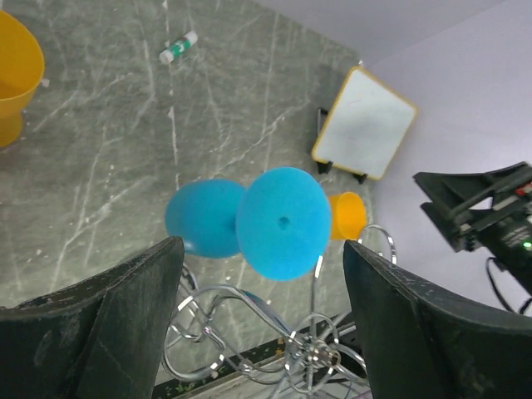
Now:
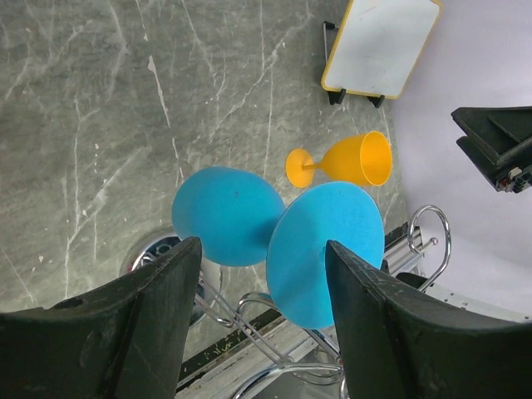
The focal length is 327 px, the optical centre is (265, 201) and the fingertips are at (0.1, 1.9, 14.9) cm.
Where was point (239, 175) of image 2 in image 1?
[227, 182]
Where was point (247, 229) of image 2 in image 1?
[226, 221]
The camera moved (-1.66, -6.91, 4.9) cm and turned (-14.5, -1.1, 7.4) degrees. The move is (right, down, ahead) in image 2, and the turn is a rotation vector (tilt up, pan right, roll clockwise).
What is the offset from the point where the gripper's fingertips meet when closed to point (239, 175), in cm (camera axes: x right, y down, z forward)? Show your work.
In image 1: (227, 182)
Lens distortion: small
Corrected for the turn = (227, 182) rotated by (14.5, 1.1, -7.4) degrees = (224, 101)
Shift in y = 101 - 175 = -74 px
Pixels from centre = 101 - 201 = -100 px
Depth = (focal length * move down - pixels from centre * move ahead) / shift = (327 * (-6.91) - (-100) * 4.9) / (-74) = (-2259.57 - (-490)) / (-74) = -1769.57 / (-74) = 23.9 cm
Right of the camera = (x - centre x) * depth / focal length = (239 - 265) * 23.9 / 327 = -1.9 cm
Down from the camera = (y - centre y) * depth / focal length = (175 - 201) * 23.9 / 327 = -1.9 cm
Offset = (right, down, depth) - fingertips = (-1.9, -1.9, 23.9) - (0.1, 1.9, 14.9) = (-2.0, -3.8, 9.0) cm
Between the fingers? no
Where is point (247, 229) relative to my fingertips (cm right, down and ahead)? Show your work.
In image 1: (226, 221)
Lens distortion: small
Corrected for the turn = (226, 221) rotated by (14.5, 1.1, -7.4) degrees = (229, 142)
Shift in y = 142 - 229 = -87 px
Pixels from centre = 142 - 201 = -59 px
Depth = (focal length * move down - pixels from centre * move ahead) / shift = (327 * (-6.91) - (-59) * 4.9) / (-87) = (-2259.57 - (-289.1)) / (-87) = -1970.47 / (-87) = 22.6 cm
Right of the camera = (x - centre x) * depth / focal length = (247 - 265) * 22.6 / 327 = -1.2 cm
Down from the camera = (y - centre y) * depth / focal length = (229 - 201) * 22.6 / 327 = 1.9 cm
Offset = (right, down, depth) - fingertips = (-1.2, 1.9, 22.6) - (0.1, 1.9, 14.9) = (-1.3, 0.0, 7.7) cm
Between the fingers? no
